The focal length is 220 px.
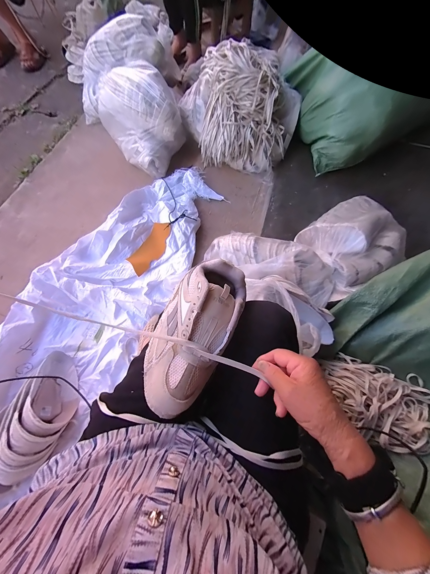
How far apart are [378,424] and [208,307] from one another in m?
0.539

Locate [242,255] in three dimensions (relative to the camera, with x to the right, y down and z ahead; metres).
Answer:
(0.093, -0.108, 0.749)

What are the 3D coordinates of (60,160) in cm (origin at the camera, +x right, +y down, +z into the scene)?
(-81.6, -66.6, 116.2)

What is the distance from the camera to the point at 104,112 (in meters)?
1.069

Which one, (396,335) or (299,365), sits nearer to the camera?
(299,365)

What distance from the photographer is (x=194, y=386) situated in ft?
1.034

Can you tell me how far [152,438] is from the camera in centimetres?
29.7

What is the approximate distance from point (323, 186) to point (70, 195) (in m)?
1.208

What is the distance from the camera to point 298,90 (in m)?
1.075

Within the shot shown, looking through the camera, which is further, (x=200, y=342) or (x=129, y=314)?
(x=129, y=314)

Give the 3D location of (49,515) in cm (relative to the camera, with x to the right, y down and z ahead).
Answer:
(-14.2, 19.6, 18.8)

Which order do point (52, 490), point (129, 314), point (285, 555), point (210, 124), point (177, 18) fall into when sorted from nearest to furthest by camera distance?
point (52, 490) → point (285, 555) → point (129, 314) → point (210, 124) → point (177, 18)

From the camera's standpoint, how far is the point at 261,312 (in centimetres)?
41.1

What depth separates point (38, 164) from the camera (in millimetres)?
1166

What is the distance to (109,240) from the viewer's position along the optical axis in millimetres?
915

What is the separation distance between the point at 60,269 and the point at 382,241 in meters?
1.084

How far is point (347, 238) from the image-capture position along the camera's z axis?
0.677 meters

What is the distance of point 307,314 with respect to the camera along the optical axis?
652mm

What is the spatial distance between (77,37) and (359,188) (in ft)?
7.795

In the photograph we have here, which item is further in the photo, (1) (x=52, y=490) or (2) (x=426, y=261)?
(2) (x=426, y=261)

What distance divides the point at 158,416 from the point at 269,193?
100.2 centimetres

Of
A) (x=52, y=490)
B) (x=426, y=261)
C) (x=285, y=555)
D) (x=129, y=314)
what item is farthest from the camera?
(x=129, y=314)

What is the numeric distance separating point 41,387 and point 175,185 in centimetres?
90.1
